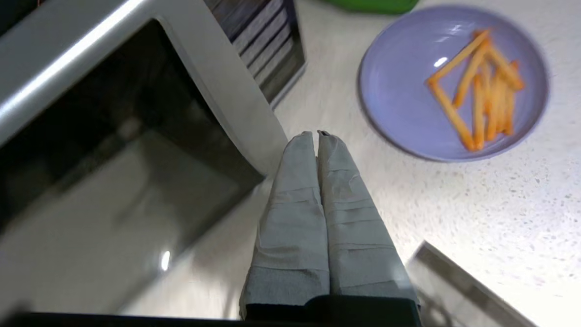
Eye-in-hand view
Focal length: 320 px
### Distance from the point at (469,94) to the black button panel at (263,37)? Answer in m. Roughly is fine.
Approximately 0.25m.

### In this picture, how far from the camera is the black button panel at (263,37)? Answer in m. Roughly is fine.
Approximately 0.27m.

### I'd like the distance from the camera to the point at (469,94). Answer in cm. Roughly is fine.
Approximately 37cm.

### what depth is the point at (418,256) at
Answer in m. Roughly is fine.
Approximately 0.34m.

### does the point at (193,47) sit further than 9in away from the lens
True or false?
False.

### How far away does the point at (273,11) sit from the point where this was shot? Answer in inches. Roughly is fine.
Approximately 10in.

